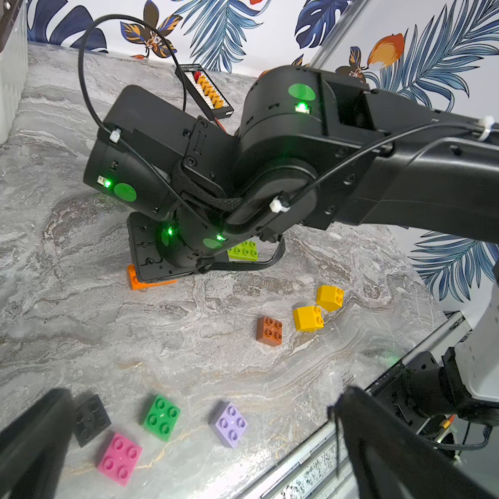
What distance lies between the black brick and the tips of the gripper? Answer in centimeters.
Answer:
24.9 cm
